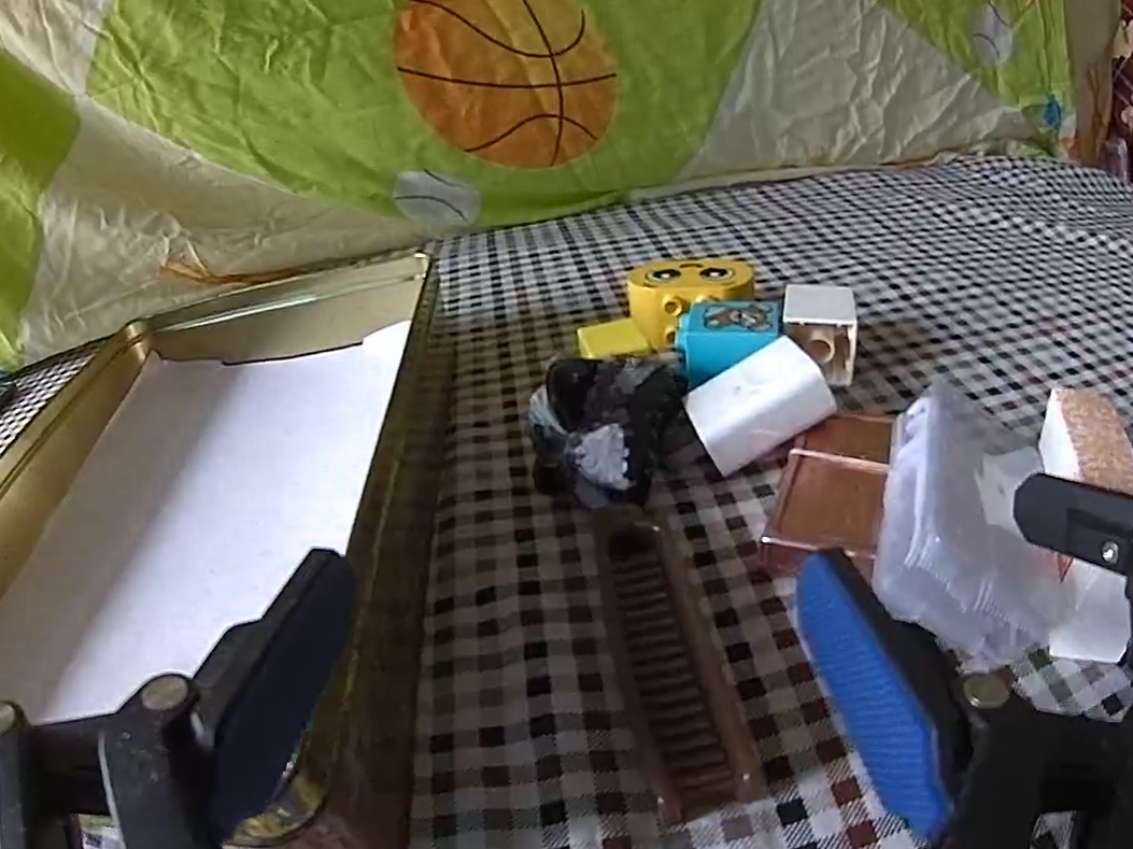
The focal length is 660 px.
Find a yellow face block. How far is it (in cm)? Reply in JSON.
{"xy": [667, 284], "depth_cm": 30.5}
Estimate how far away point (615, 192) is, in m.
0.504
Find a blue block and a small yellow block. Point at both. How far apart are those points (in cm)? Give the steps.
Blue block: pixel (721, 333), depth ~ 25.7 cm
Small yellow block: pixel (613, 338), depth ~ 26.9 cm
Gap across the image ~ 4.2 cm
Depth gap = 26.9 - 25.7 = 1.2 cm
Distance = sqrt(gap across the image**2 + depth gap**2) = sqrt(4.2**2 + 1.2**2) = 4.4 cm
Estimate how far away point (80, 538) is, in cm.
22.2
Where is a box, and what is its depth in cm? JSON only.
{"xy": [333, 833], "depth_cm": 9.9}
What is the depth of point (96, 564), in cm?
20.9
